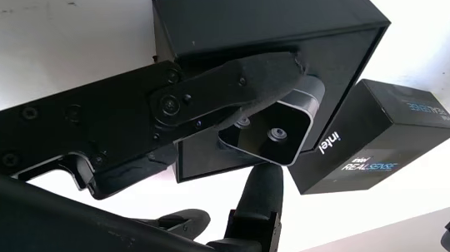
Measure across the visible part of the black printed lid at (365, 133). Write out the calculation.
Actual size: about 12.3 cm
Endpoints: (294, 179), (430, 93)
Size in pixels = sqrt((430 - 294)^2 + (179 - 93)^2) = 161 px
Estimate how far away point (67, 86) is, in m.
0.153
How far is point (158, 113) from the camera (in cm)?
8.6
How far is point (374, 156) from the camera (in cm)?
23.6
